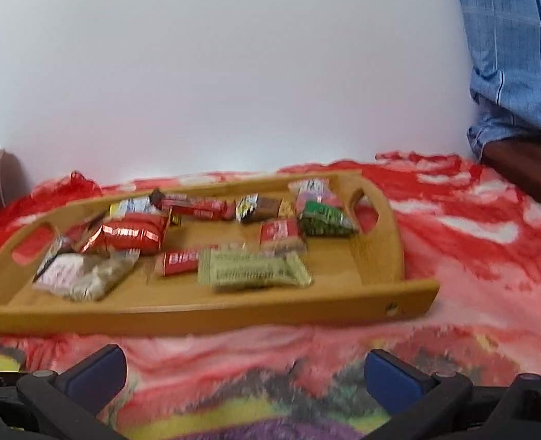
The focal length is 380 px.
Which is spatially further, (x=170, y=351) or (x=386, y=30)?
(x=386, y=30)

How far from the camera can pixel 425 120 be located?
663mm

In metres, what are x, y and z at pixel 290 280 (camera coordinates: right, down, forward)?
(0.014, 0.041, 0.265)

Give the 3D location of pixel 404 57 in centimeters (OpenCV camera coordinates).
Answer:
(24.3, -29.5, 62.2)

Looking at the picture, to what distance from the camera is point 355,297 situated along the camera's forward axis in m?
0.223

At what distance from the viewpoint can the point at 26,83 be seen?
64.9cm

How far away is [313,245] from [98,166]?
567 mm

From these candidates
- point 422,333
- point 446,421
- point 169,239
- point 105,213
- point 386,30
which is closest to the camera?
point 446,421

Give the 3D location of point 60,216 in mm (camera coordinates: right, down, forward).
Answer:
(-251, -8, 414)

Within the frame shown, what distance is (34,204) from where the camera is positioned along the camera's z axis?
2.212 ft

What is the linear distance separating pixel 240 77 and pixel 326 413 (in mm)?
595

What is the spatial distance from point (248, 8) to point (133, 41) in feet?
0.707

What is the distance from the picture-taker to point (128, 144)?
702 millimetres

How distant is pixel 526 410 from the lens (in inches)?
2.70

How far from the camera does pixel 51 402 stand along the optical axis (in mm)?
66

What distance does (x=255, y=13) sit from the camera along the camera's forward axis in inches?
23.79

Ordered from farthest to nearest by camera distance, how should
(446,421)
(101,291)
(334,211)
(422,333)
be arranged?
(334,211), (101,291), (422,333), (446,421)

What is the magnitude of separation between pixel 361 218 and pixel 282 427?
8.99 inches

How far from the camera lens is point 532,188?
44.5 centimetres

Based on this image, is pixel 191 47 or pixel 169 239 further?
pixel 191 47

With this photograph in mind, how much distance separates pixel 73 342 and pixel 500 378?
27.5 centimetres

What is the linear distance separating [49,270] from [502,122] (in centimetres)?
69.3

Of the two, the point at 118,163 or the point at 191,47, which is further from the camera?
the point at 118,163
